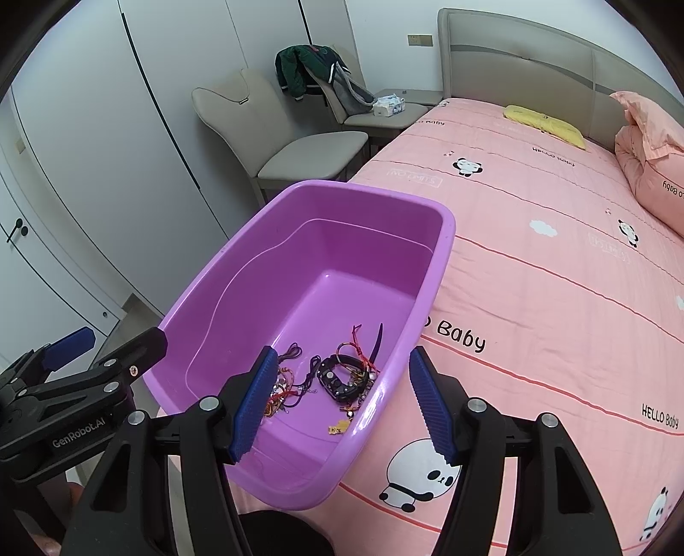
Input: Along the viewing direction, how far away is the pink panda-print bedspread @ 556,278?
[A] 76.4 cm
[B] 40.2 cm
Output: B
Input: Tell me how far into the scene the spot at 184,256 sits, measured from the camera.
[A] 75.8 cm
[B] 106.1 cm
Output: B
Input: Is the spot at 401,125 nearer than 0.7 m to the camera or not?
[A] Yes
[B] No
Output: B
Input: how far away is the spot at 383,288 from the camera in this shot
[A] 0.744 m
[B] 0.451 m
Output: B
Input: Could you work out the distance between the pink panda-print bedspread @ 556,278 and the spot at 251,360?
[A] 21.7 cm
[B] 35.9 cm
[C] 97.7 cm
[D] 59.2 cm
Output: D
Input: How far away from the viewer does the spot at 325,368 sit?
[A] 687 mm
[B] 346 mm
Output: B
